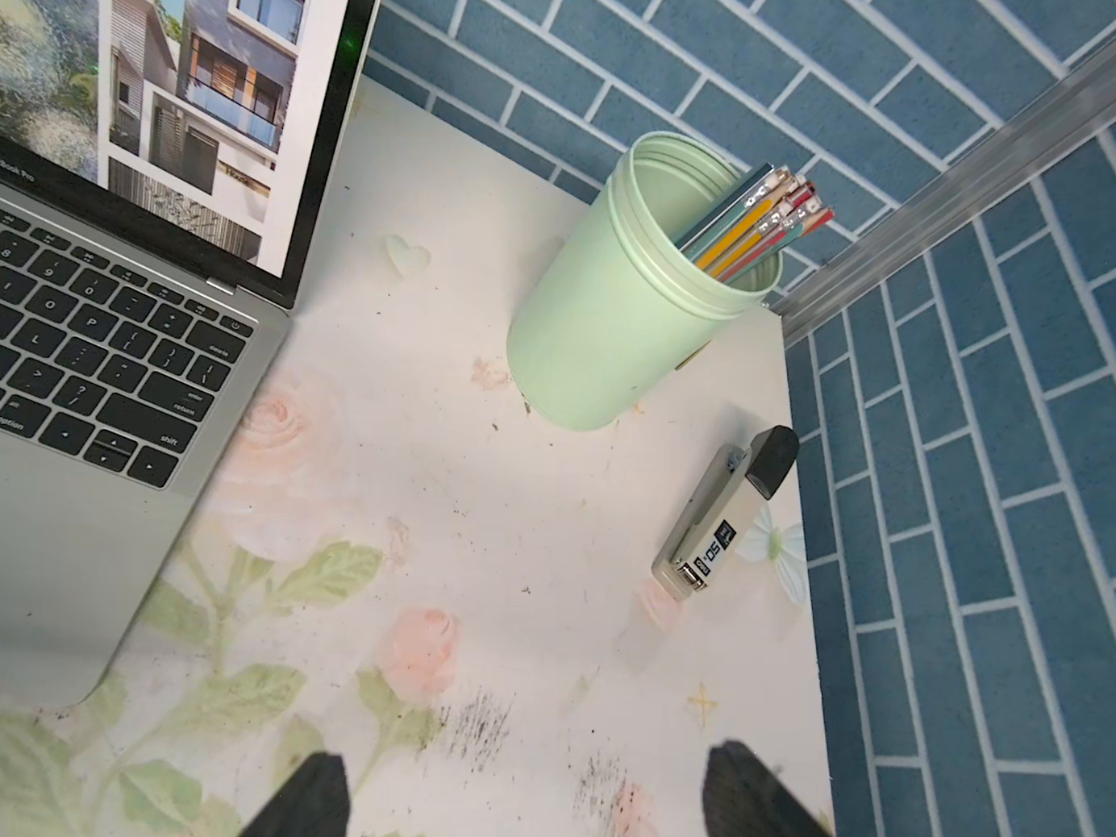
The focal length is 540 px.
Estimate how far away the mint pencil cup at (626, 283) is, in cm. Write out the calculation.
True size ~ 10.0 cm
Edges: (570, 236), (702, 346)
Size in the image = sqrt((702 - 570)**2 + (346 - 236)**2) = 172 px
Distance = focal length * true size / size in the image = 540 * 10.0 / 172 = 31.4 cm
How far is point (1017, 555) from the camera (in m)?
0.38
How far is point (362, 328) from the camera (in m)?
0.36
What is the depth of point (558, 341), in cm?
35.7
